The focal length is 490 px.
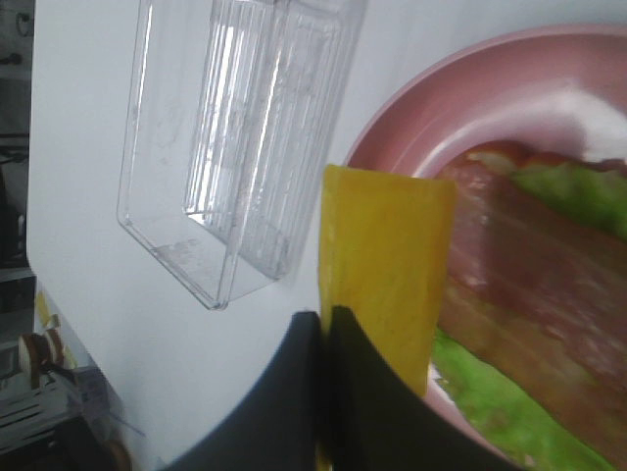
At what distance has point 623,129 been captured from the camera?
7.19 inches

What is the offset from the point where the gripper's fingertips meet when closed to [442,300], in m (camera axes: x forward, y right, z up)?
(0.090, 0.055, -0.004)

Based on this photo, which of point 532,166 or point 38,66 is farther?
point 38,66

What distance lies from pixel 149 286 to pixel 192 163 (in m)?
0.140

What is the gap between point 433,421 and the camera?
0.236ft

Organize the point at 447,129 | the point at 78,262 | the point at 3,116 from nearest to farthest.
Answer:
the point at 447,129 < the point at 78,262 < the point at 3,116

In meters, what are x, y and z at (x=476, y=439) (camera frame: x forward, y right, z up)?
(0.218, 0.072, -0.097)

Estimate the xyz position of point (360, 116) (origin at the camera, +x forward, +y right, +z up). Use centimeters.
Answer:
(27.3, 2.6, 5.7)

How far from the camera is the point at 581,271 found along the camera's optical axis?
0.170 m

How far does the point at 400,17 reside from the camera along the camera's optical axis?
25.0 cm

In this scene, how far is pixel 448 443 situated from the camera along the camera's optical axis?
66 millimetres

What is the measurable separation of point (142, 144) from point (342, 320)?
309 millimetres

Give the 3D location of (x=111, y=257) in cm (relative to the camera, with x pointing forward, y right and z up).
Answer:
(51.1, -21.0, -4.1)

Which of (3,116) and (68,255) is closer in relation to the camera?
(68,255)

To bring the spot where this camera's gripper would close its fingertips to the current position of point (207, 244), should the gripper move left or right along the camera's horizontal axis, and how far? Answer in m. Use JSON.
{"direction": "left", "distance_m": 0.080}

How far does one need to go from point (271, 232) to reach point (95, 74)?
295mm

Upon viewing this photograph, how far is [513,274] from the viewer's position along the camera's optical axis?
188mm

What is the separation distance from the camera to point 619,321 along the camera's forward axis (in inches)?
6.41

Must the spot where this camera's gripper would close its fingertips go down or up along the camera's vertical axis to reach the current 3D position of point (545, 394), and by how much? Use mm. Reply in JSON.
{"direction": "down", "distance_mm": 34}

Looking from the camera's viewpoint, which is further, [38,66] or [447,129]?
[38,66]

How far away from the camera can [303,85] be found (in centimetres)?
29.9

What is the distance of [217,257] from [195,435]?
17.5 centimetres

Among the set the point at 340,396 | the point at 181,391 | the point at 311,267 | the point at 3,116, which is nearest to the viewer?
the point at 340,396

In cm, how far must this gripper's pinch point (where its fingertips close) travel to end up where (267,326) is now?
22.9

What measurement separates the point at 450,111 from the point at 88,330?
50.8cm

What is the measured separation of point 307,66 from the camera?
29.6cm

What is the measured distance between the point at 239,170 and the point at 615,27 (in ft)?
0.795
